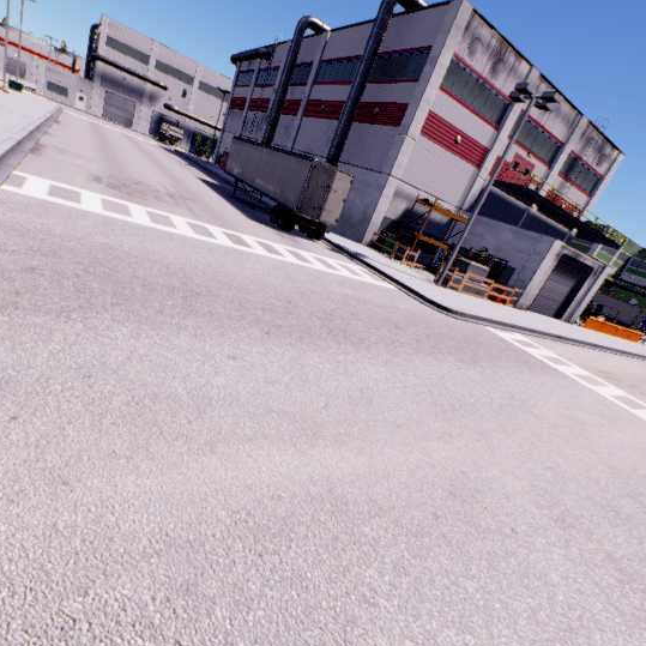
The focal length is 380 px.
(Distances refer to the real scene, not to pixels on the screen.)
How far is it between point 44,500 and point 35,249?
231 inches

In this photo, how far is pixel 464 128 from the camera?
28381mm

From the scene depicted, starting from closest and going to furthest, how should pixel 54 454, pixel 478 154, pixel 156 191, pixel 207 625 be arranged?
pixel 207 625
pixel 54 454
pixel 156 191
pixel 478 154

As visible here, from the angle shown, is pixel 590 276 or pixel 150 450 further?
pixel 590 276

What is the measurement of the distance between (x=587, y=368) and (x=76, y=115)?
203 ft

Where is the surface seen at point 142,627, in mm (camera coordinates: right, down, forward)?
(-1146, 1930, 2258)

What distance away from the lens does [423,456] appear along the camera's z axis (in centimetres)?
546

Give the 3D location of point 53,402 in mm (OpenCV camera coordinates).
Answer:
(-2724, 803, 3675)

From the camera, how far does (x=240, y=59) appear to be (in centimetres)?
5129

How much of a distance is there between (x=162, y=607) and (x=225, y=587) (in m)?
0.46

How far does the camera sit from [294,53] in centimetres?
3792

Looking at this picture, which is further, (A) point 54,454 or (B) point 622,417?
(B) point 622,417

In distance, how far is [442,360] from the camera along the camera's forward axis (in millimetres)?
10226

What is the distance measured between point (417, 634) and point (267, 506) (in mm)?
1578

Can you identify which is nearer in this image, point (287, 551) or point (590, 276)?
point (287, 551)

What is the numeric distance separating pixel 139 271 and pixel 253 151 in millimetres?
22242

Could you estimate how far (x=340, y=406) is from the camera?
5.85 metres

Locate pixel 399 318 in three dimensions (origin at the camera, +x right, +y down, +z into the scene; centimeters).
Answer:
(249, -12, 1279)

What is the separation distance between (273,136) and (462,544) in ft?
140

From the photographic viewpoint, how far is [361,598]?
9.99 feet

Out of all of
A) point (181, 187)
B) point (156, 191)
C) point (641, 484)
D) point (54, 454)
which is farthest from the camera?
point (181, 187)

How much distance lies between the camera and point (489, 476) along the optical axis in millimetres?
5648

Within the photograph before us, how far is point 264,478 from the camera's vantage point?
3845mm
